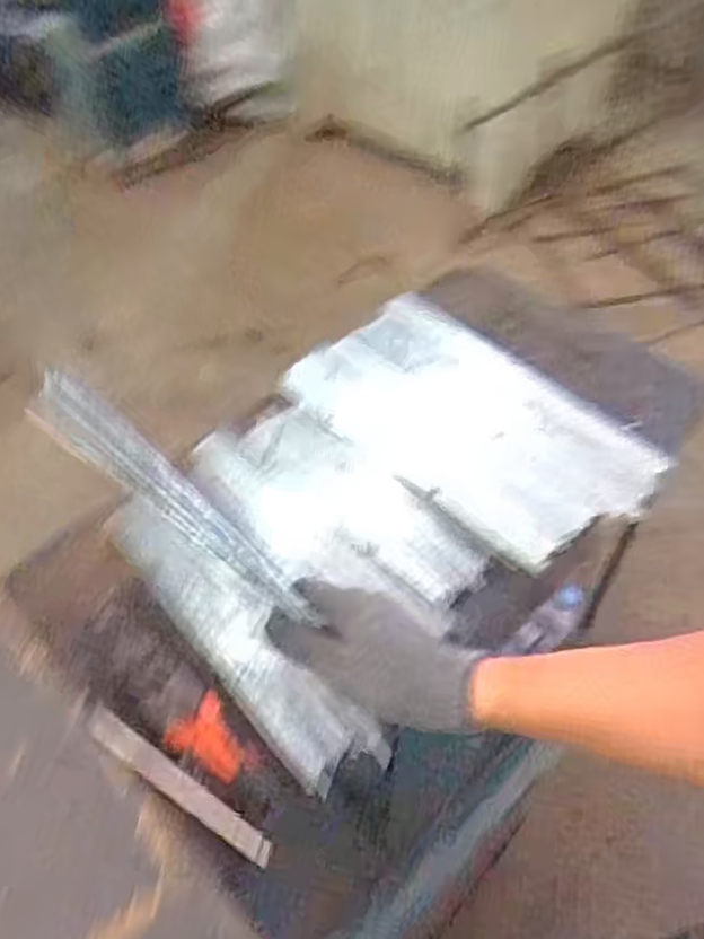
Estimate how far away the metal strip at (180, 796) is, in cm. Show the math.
Edges: (88, 715), (269, 857)
Real span ≈ 18.9 cm
Span in the image = √((269 - 88)² + (857 - 715)²) = 230 px
Focal length ≈ 790 px
Depth = focal length × real span / span in the image = 790 × 18.9 / 230 = 64.9 cm
